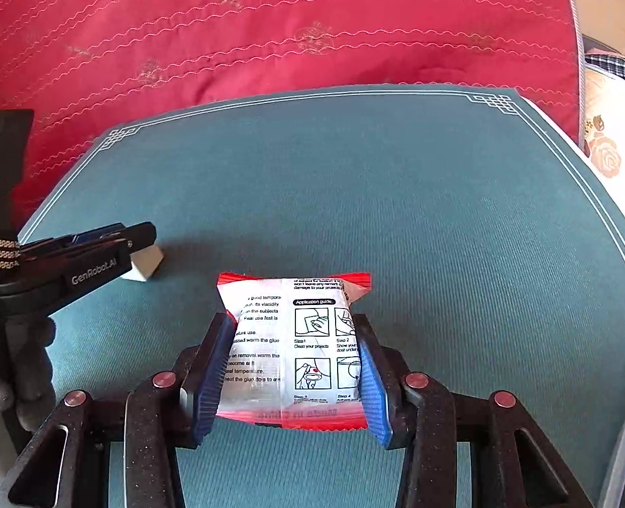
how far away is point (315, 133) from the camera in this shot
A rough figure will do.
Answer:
35 cm.
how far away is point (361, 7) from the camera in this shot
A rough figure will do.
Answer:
41 cm.
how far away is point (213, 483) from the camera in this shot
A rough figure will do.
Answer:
13 cm.
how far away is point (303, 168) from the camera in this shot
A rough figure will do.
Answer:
30 cm.
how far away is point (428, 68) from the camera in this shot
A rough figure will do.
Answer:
46 cm.
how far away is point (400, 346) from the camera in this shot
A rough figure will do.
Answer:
17 cm.
